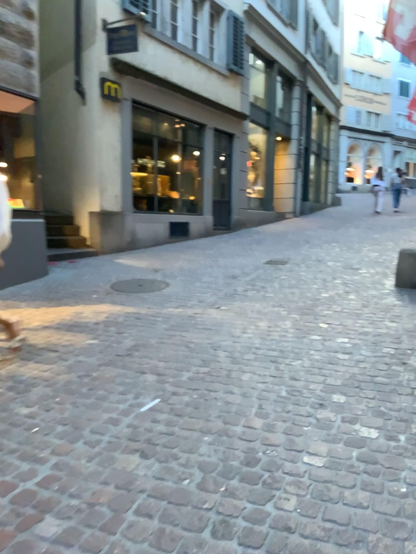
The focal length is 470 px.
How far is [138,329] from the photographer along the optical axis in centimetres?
392

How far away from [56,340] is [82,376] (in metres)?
0.81

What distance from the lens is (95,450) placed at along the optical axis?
2117 millimetres

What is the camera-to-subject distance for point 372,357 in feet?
9.98

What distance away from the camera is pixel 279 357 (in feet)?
10.4

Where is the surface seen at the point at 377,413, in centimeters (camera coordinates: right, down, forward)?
(85, 72, 233)

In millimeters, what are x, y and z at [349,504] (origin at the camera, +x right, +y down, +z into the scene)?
(520, 857, 1706)

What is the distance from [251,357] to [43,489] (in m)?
1.66

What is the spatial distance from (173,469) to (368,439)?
0.89 meters

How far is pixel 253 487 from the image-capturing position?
1820mm

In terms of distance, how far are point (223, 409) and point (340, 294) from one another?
2.61 meters

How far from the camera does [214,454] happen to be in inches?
80.9

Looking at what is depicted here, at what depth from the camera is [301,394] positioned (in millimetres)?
2604

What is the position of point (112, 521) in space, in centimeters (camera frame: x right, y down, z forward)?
(-34, 90, 166)

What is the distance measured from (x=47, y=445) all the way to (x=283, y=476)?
1092 mm

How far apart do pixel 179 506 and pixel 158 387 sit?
1.07 m

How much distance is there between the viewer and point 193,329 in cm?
387

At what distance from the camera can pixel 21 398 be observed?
2682 millimetres
